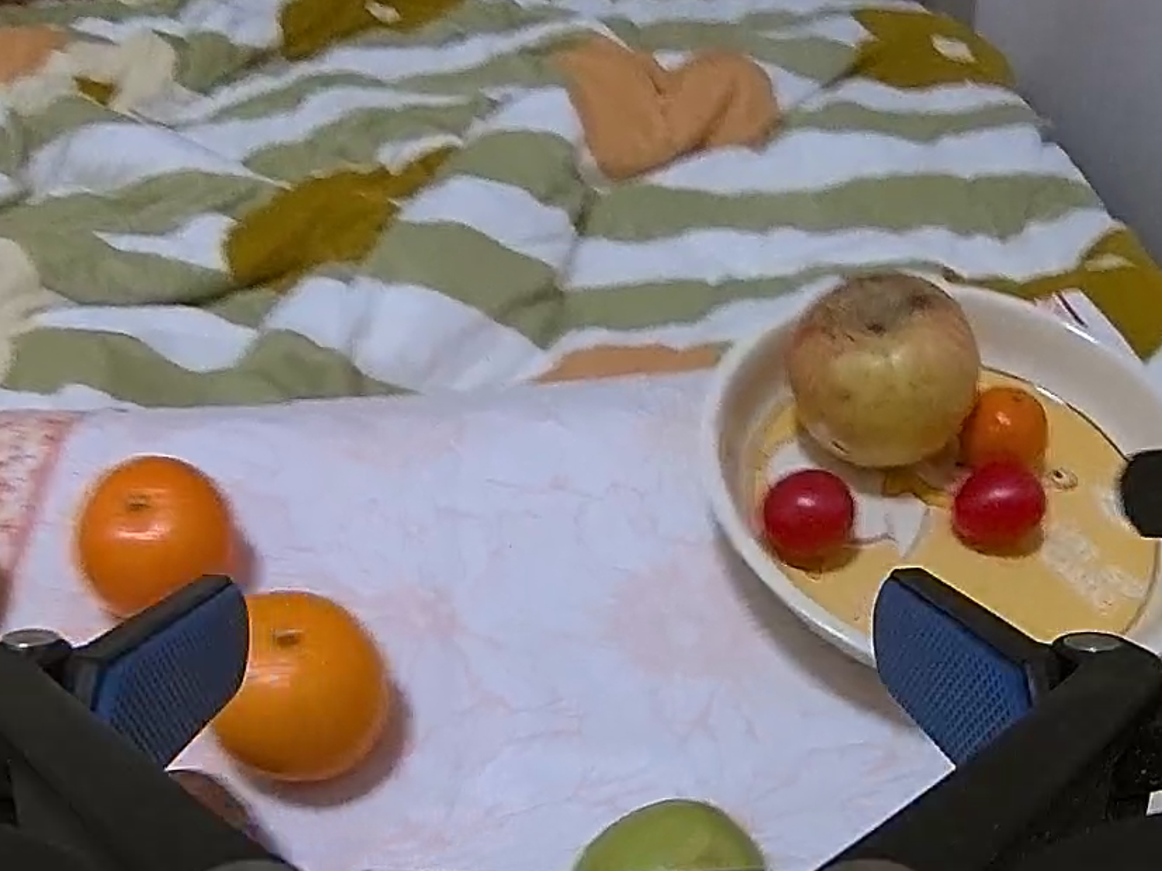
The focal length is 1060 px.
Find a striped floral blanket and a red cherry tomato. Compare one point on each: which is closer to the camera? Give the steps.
Striped floral blanket: at (238, 177), depth ≈ 87.4 cm
Red cherry tomato: at (808, 513), depth ≈ 33.8 cm
Comparison: 33.8 < 87.4
Closer to the camera: red cherry tomato
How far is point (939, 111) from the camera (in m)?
0.969
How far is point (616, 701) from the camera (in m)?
0.316
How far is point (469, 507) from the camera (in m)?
0.378
